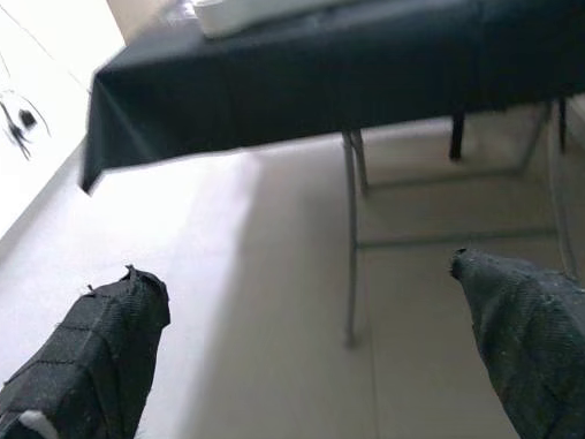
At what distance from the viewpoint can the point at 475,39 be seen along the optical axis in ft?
1.29

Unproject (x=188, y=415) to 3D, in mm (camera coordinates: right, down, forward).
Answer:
(-218, 410, 962)

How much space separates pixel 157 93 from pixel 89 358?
0.46 meters

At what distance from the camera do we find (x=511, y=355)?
83 millimetres

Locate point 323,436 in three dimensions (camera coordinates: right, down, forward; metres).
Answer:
(0.057, 0.405, 0.864)

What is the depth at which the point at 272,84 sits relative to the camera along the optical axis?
445 mm

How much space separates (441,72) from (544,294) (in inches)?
14.66

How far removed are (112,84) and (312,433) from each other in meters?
0.70

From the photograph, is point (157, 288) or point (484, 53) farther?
point (484, 53)

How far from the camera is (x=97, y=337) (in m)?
0.07

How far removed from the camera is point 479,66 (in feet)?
1.33

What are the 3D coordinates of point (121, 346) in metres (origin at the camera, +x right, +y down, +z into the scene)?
(-0.028, 0.021, 0.076)

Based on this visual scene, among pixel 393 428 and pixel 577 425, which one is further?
pixel 393 428

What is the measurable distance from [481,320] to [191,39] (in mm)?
485

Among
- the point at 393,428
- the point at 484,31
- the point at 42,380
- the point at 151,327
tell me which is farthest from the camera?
the point at 393,428

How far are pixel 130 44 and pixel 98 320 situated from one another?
0.58 meters

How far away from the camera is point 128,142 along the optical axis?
1.719 ft

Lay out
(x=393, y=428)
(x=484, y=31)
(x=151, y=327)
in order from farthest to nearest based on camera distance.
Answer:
(x=393, y=428) → (x=484, y=31) → (x=151, y=327)

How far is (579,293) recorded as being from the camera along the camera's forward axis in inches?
2.98

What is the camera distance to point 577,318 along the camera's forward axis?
70 mm

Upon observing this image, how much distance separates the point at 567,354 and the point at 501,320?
1.7 cm

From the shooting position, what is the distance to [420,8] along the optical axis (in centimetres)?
40.5

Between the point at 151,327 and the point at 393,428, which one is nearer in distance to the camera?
the point at 151,327
